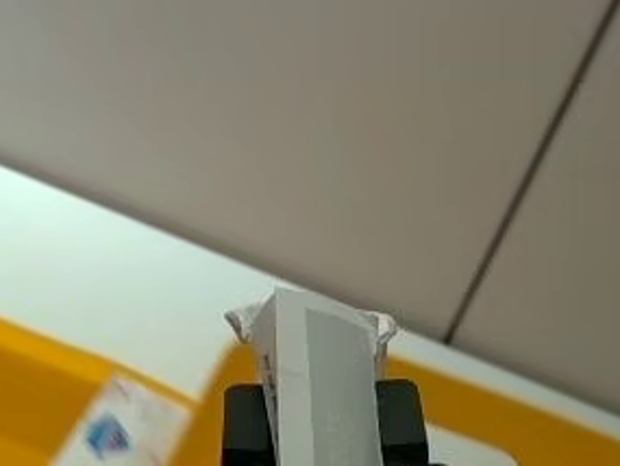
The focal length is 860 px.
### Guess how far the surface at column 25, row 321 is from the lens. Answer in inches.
19.3 in.

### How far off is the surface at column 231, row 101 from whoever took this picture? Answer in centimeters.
53.4 cm.

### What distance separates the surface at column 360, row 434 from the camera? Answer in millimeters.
146 mm.

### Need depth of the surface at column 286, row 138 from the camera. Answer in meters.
0.535 m.

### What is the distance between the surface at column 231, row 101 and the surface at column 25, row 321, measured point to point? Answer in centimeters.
18.1 cm.

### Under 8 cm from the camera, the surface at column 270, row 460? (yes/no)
No.

